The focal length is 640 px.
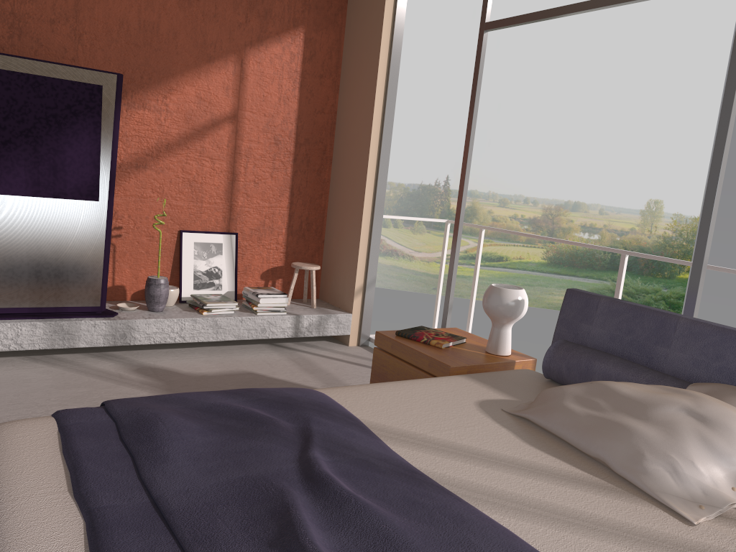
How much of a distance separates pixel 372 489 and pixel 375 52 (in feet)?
13.2

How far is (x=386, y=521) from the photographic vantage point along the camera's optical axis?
1.40 m

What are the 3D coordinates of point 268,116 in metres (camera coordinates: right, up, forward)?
(-0.79, 1.27, 5.08)

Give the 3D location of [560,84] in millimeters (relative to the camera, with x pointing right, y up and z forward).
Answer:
(6240, 6217, 20687)

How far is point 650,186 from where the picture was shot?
2076 centimetres

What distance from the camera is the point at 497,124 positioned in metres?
21.1

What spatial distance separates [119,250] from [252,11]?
6.78ft

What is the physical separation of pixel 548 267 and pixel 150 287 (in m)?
18.7

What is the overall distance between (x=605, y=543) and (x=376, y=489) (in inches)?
21.8

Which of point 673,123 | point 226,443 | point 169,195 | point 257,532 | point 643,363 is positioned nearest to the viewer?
point 257,532

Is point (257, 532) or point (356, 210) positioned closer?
point (257, 532)

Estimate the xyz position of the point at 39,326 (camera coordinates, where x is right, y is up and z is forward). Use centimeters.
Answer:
(-203, -31, 393)

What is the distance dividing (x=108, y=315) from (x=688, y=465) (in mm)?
3579

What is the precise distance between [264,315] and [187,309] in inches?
22.1

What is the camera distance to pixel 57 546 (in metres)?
1.27

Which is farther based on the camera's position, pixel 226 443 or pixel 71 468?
pixel 226 443

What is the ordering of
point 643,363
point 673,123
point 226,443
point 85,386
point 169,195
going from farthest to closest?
point 673,123 > point 169,195 > point 85,386 > point 643,363 > point 226,443

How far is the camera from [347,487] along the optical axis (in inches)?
60.7

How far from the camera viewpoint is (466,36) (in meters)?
20.8

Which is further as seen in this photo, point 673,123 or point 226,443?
point 673,123

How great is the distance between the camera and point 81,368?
13.1ft

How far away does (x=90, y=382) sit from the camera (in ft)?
12.4

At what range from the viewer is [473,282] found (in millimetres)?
5234
